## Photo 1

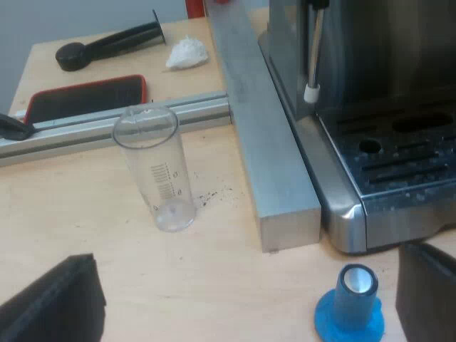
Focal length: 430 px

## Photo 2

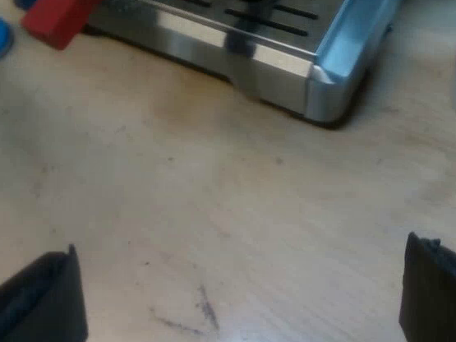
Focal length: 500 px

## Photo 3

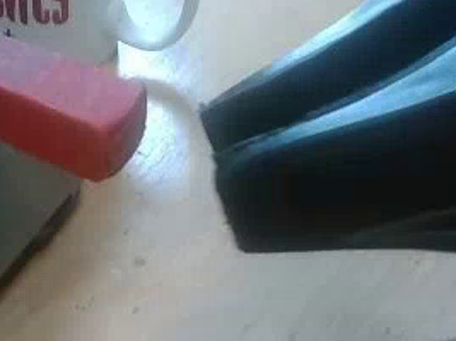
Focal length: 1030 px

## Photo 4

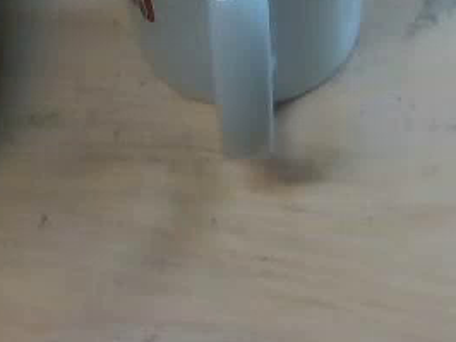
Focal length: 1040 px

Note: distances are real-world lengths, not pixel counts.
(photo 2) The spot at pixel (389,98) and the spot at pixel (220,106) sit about 13 cm from each other.
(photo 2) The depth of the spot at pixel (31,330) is 8 cm.
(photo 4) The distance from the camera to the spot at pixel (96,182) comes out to 35 cm.
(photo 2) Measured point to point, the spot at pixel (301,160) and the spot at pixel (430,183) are 9 cm apart.
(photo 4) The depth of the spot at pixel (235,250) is 33 cm.
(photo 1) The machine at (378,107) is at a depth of 41 cm.
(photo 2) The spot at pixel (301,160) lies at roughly 37 cm from the camera.
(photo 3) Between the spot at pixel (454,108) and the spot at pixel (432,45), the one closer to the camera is the spot at pixel (454,108).
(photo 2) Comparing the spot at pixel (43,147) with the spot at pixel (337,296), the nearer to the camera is the spot at pixel (337,296).
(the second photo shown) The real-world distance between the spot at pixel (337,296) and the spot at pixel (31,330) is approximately 27 cm.
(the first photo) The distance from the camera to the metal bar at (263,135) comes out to 41 cm.
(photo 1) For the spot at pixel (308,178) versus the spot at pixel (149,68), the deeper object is the spot at pixel (149,68).
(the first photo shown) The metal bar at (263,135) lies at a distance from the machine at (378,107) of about 11 cm.
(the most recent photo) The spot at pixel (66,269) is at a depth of 33 cm.
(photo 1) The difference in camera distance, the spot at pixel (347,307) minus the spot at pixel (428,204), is -5 cm.
